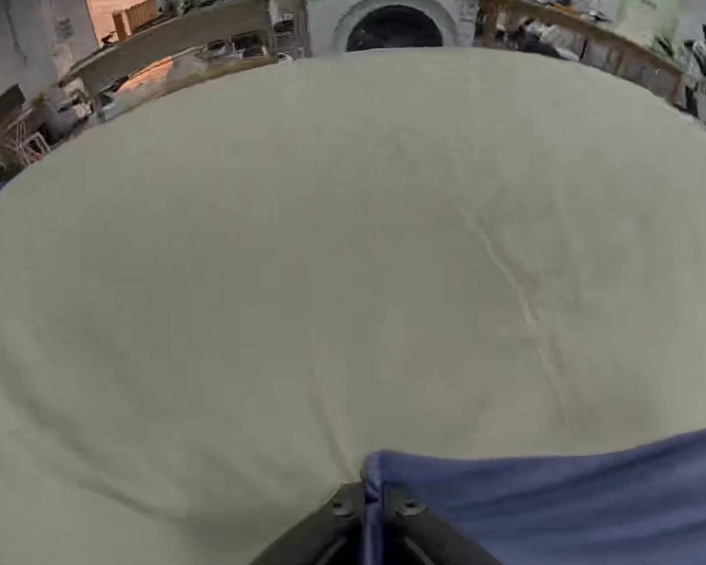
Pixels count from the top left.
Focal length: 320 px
Prompt: How distant is the spot at pixel (444, 60) from the spot at pixel (205, 116) in mm? A rough figure will do.
Response: 386

Prompt: Say the depth of the spot at pixel (463, 73). Report lengths in mm. A rough figure will do.
Response: 409

Prompt: Is it the spot at pixel (205, 116) or the spot at pixel (444, 60) that's farther from the camera?
Response: spot at pixel (444, 60)

Prompt: Is the spot at pixel (195, 127) less than 600 millimetres from the camera?
Response: Yep

Prompt: i need the depth for the spot at pixel (491, 83)
Report lengths in mm. A rough figure will do.
Response: 385

Prompt: Is distance camera to the spot at pixel (147, 110) smaller than 300 millimetres?
Response: Nope

Prompt: camera to the spot at pixel (258, 97) distance pls
Report lengths in mm. A rough figure will do.
Response: 371

Prompt: how far is it the spot at pixel (147, 110) to the spot at pixel (195, 127)
Report lengths in mm. A rough figure will do.
Response: 243

